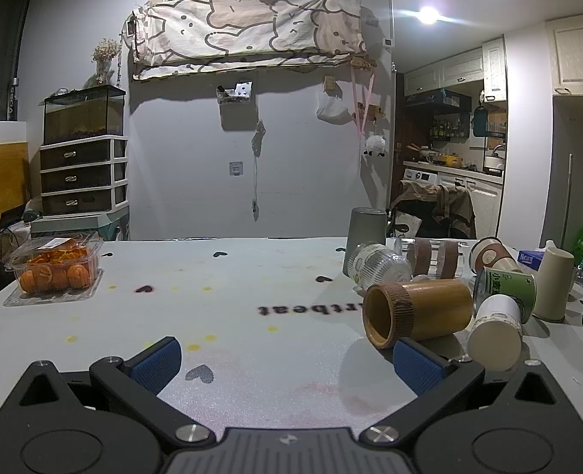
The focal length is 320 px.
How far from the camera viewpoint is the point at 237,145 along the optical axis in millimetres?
1266

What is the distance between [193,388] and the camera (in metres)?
0.264

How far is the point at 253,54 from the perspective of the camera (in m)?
1.132

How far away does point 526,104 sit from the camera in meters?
1.521

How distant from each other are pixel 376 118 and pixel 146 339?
1.261 m

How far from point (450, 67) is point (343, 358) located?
9.926 feet

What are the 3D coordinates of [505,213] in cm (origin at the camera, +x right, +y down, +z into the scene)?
(145.1, -19.1, 183.6)

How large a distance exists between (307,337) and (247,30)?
4.056ft

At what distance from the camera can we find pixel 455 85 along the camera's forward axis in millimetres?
2374

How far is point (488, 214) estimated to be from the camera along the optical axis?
6.629 feet

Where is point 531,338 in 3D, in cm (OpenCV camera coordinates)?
(33.3, 13.2, 33.5)

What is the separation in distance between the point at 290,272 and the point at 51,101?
1.186 metres

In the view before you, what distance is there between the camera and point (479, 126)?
8.539ft

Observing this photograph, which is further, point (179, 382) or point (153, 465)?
point (179, 382)

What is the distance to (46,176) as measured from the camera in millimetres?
958

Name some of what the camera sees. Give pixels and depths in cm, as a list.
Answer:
- grey table [244,295]: 46.0 cm
- bamboo cup [417,312]: 31.3 cm
- white cup [496,331]: 27.1 cm

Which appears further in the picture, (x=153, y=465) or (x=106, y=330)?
(x=106, y=330)
